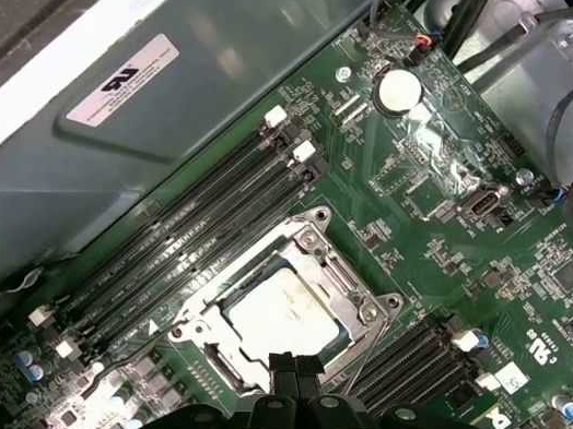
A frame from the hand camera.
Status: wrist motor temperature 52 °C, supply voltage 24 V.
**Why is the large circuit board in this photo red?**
The large circuit board is green, not red.

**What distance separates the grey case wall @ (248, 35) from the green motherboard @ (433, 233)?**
13.3 cm

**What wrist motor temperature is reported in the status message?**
52 °C

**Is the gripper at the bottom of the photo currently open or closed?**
It is closed.

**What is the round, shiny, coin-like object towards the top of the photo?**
It is a coin-cell battery.

